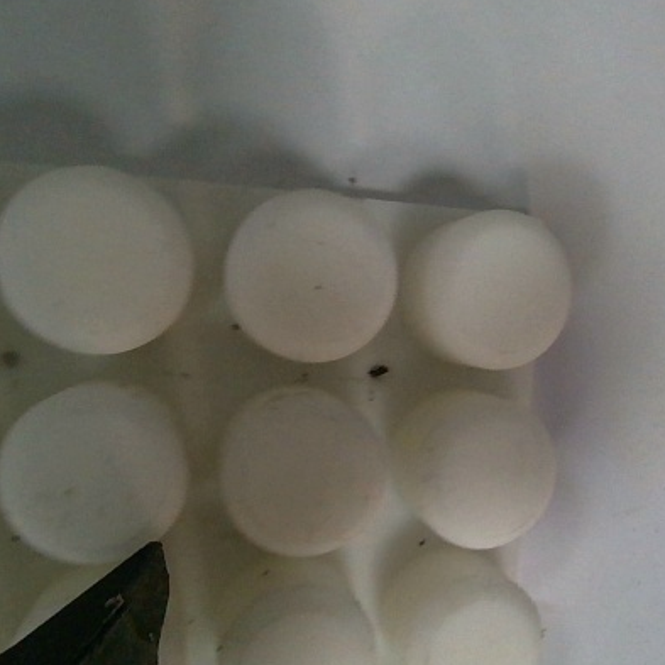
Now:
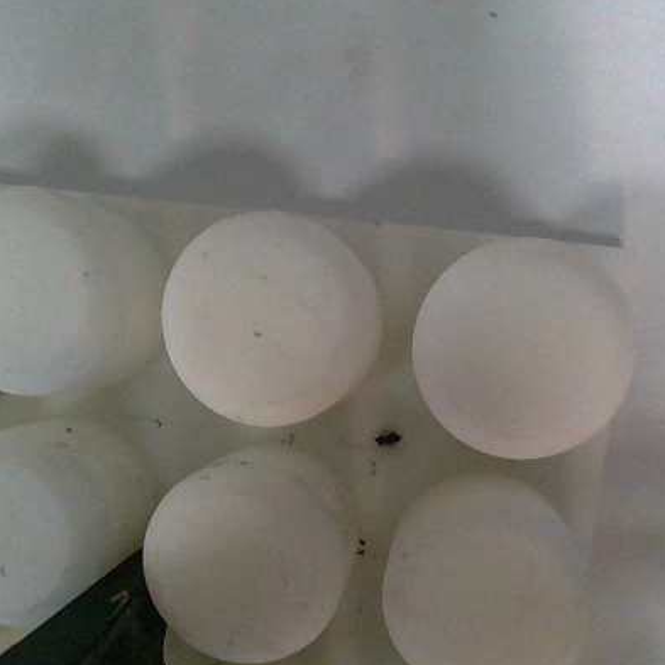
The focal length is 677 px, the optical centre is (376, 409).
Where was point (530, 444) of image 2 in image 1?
moved
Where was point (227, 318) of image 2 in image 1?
moved
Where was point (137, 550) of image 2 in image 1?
on the gripper
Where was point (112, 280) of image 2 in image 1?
moved
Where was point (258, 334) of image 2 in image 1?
moved
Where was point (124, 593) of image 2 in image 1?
on the gripper
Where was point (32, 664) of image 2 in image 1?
on the gripper
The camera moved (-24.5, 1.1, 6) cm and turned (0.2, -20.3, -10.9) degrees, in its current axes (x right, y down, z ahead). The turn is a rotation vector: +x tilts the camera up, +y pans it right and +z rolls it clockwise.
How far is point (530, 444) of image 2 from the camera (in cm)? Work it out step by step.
Same point in image 1: it moved, so can't triangulate
Estimated depth ≈ 7.6 cm
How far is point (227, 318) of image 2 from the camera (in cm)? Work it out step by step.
Same point in image 1: it moved, so can't triangulate
Estimated depth ≈ 7.6 cm
